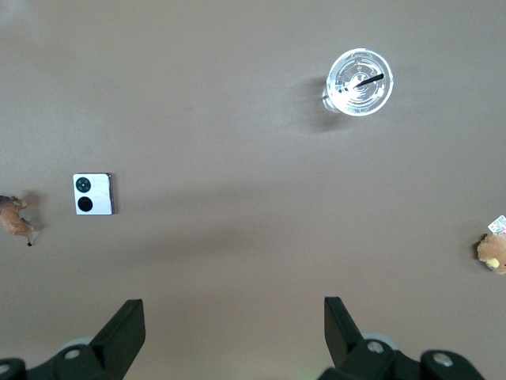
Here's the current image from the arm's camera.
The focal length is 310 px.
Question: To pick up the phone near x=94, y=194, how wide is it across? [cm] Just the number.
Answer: 8

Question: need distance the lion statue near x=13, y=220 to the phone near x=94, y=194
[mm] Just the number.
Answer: 175

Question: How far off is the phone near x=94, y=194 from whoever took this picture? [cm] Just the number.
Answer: 62

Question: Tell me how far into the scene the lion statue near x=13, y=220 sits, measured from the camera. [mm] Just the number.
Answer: 623

